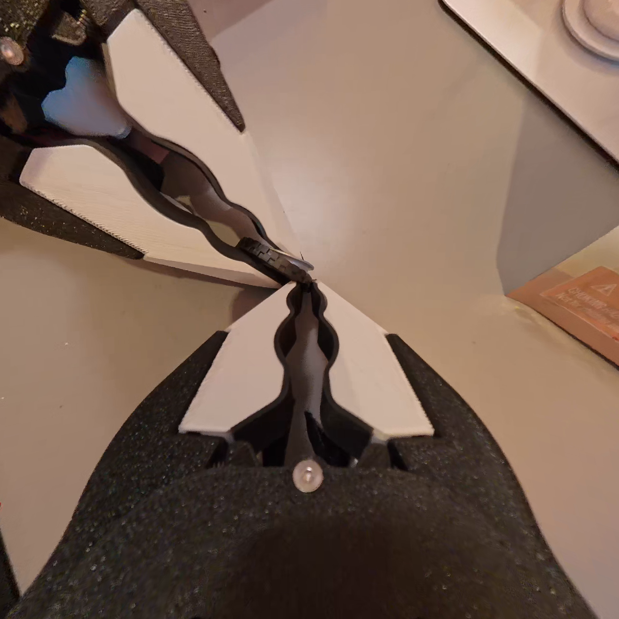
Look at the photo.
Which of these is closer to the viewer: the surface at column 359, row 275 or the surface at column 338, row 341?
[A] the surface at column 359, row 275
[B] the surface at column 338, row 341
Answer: B
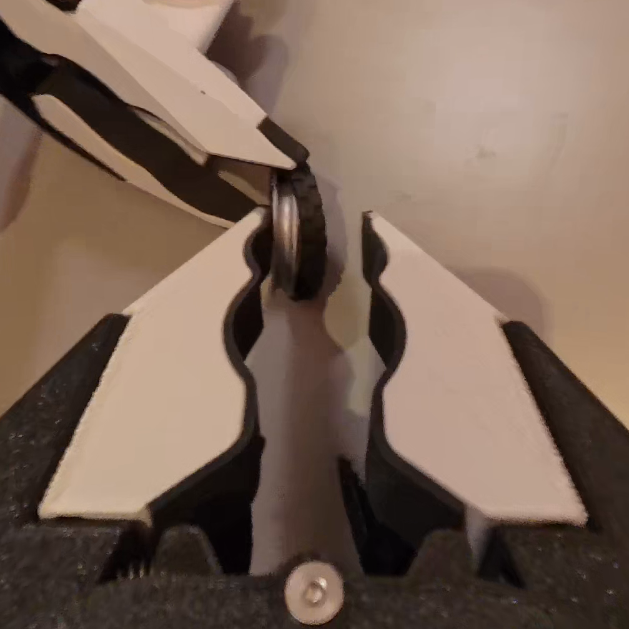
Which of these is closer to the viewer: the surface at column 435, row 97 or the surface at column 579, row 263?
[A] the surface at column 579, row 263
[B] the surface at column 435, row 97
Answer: A
